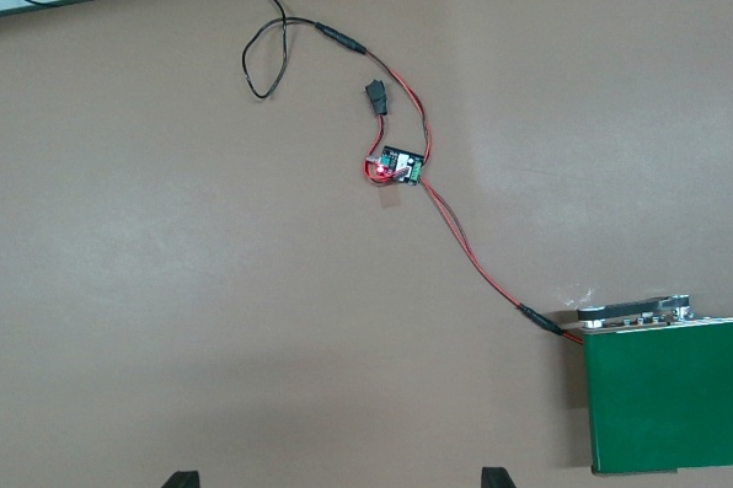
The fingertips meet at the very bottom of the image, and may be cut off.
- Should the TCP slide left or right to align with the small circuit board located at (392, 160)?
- Easy: right.
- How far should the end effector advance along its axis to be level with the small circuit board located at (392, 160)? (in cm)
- 40.6 cm along the approach axis.
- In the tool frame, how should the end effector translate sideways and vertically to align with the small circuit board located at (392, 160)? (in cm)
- Move the gripper 3.1 cm to the right and 19.0 cm up.
